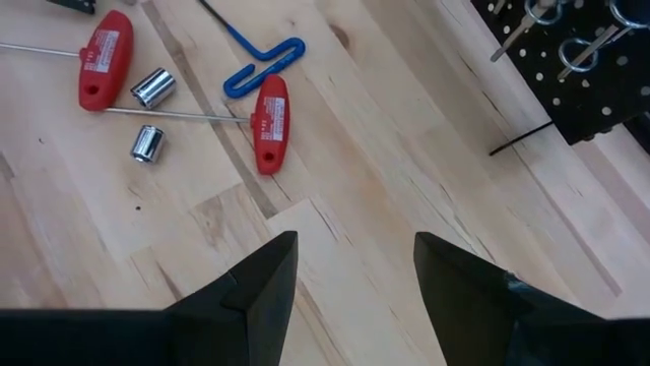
1. Would the left-right distance between the blue-ended hex key @ <295, 44> and the metal shaft @ <10, 46> start shrinking if the blue-ended hex key @ <295, 44> rolled toward the right of the picture?
No
2. To drag the blue-ended hex key @ <295, 44> away from the metal shaft @ <10, 46>, should I pull it rightward in the picture?
Yes
